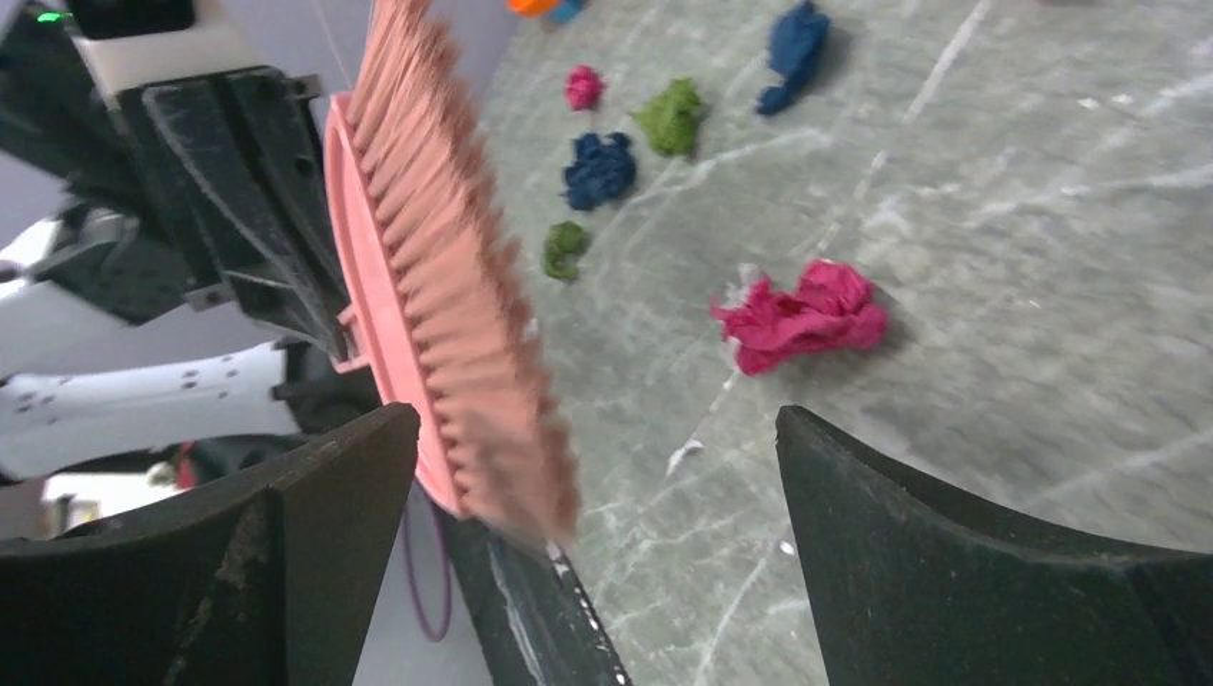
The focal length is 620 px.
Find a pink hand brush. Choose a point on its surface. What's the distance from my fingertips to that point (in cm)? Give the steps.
Where the fingertips would meet: pixel (593, 418), depth ≈ 14.9 cm
Pink hand brush: pixel (435, 320), depth ≈ 14.9 cm
Forward = object depth - fingertip depth = 14.9 - 14.9 = 0.0 cm
Right of the fingertips ≈ -3.8 cm
Down from the fingertips ≈ -2.3 cm
Distance = √(forward² + right² + down²) = √(0.0² + (-3.8)² + (-2.3)²) = 4.4 cm
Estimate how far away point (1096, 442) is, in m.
0.22
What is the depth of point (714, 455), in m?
0.35
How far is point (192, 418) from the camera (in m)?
0.47
